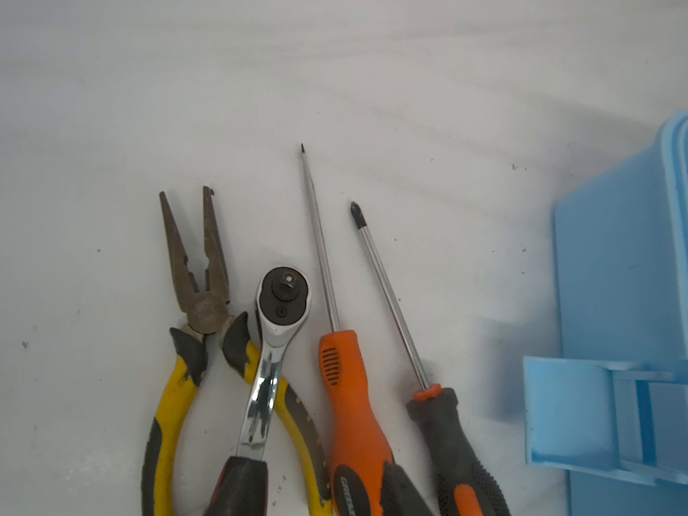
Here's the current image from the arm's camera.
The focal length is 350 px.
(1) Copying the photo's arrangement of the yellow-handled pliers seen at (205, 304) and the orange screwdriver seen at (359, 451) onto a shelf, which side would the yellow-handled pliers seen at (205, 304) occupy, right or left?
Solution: left
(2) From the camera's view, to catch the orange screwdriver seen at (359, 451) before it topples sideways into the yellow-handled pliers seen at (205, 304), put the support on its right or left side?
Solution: left
